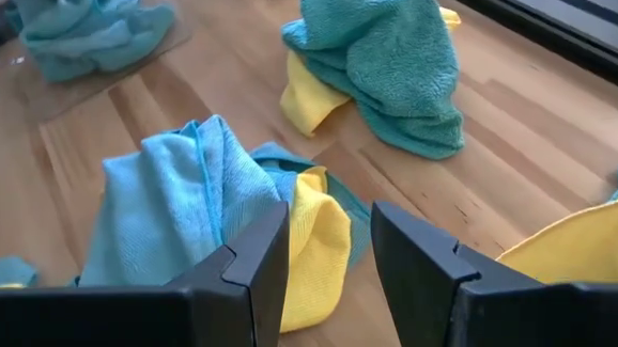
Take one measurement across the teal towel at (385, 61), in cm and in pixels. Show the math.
Actual size ≈ 11.8 cm
Edge pixels: (352, 96), (439, 6)
Apparent size = sqrt((439 - 352)^2 + (96 - 6)^2) = 125 px
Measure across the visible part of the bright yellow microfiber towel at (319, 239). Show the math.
Actual size ≈ 13.0 cm
Edge pixels: (312, 325), (325, 169)
Apparent size = sqrt((325 - 312)^2 + (325 - 169)^2) = 157 px
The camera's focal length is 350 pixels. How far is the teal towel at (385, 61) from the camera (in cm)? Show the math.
Distance = focal length * actual size / apparent size = 350 * 11.8 / 125 = 33.0 cm
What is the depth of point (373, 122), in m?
0.335
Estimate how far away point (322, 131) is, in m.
0.352
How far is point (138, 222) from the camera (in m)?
0.261
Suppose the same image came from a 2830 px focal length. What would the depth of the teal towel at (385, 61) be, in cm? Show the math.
Distance = focal length * actual size / apparent size = 2830 * 11.8 / 125 = 267.2 cm
